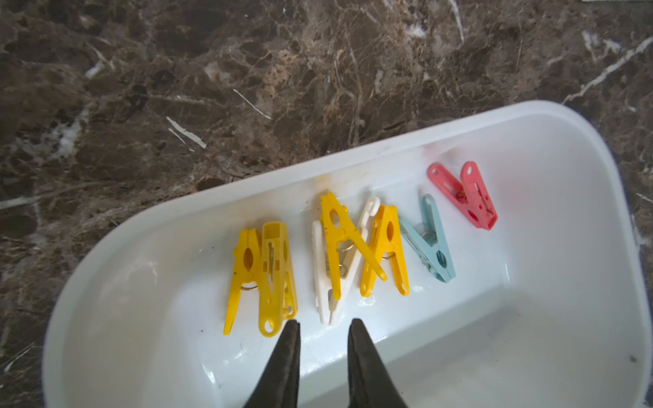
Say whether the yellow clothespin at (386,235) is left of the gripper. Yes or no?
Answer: No.
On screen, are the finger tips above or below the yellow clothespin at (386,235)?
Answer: Below.
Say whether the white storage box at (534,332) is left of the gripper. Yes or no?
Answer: No.
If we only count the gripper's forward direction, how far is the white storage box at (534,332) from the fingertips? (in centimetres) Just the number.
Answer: 4.1
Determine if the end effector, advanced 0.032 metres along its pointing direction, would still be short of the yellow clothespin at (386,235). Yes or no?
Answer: Yes.
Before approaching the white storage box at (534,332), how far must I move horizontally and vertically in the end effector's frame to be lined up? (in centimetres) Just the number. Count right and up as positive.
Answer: [14.6, -5.7]
